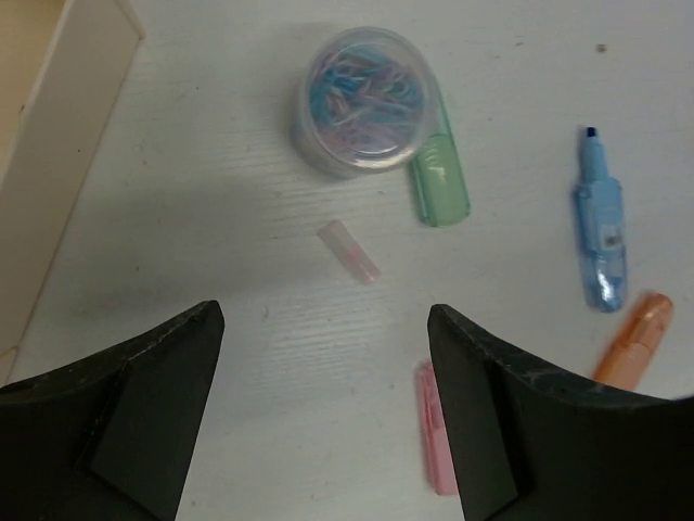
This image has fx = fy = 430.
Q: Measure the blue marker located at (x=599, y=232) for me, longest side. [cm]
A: 12
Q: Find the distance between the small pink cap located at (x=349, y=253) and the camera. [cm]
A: 24
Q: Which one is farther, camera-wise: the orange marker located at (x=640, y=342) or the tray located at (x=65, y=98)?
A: orange marker
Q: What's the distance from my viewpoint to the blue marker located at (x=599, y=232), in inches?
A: 10
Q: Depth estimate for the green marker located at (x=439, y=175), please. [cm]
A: 23
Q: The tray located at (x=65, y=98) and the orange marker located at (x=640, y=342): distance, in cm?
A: 34
